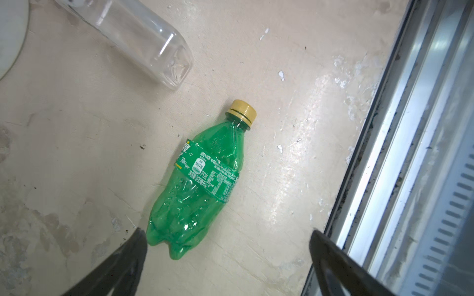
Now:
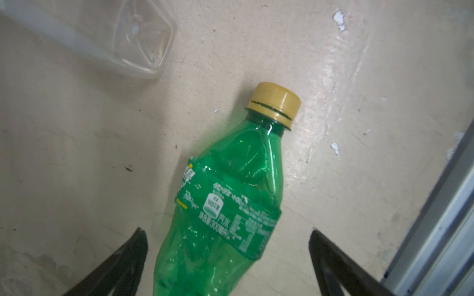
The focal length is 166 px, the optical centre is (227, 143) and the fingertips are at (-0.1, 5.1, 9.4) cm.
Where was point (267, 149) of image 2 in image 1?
[235, 135]
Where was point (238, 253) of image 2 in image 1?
[210, 196]
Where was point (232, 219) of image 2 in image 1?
[209, 174]
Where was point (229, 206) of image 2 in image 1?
[208, 166]
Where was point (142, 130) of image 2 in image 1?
[158, 121]
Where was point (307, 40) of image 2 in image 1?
[264, 83]
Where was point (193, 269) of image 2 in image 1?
[178, 208]
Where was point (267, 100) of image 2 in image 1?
[238, 108]
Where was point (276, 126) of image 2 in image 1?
[242, 124]
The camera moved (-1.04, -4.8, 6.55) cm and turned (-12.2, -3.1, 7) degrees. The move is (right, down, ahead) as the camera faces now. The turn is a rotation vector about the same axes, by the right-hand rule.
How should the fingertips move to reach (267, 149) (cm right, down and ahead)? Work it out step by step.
Same point in image 1: (235, 135)
Lens distortion: small
Without the rotation = (235, 135) rotated by (12.2, 3.1, -7) degrees = (241, 97)
Parallax in y = 97 - 149 = -52 px
Pixels from centre = 97 - 143 = -46 px
Depth = (focal length * move down - pixels from centre * move ahead) / parallax = (166 * (-4.8) - (-46) * 6.55) / (-52) = (-796.8 - (-301.3)) / (-52) = -495.5 / (-52) = 9.5 cm
Right of the camera = (x - centre x) * depth / focal length = (267 - 227) * 9.5 / 166 = 2.3 cm
Down from the camera = (y - centre y) * depth / focal length = (149 - 143) * 9.5 / 166 = 0.3 cm
Offset = (right, down, depth) - fingertips = (2.3, 0.3, 9.5) - (-0.1, 5.1, 9.4) = (2.4, -4.8, 0.1) cm
Would the fingertips close on that exact spot? no
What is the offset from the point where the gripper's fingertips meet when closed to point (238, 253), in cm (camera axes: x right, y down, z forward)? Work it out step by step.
Same point in image 1: (210, 196)
Lens distortion: small
Without the rotation = (210, 196) rotated by (12.2, 3.1, -7) degrees = (224, 160)
Parallax in y = 160 - 253 = -93 px
Pixels from centre = 160 - 143 = 17 px
Depth = (focal length * move down - pixels from centre * move ahead) / parallax = (166 * (-4.8) - 17 * 6.55) / (-93) = (-796.8 - 111.35) / (-93) = -908.15 / (-93) = 9.8 cm
Right of the camera ~ 0.6 cm
Down from the camera ~ 6.1 cm
Offset = (right, down, depth) - fingertips = (0.6, 6.1, 9.8) - (-0.1, 5.1, 9.4) = (0.7, 1.0, 0.4) cm
Would the fingertips close on that exact spot? maybe
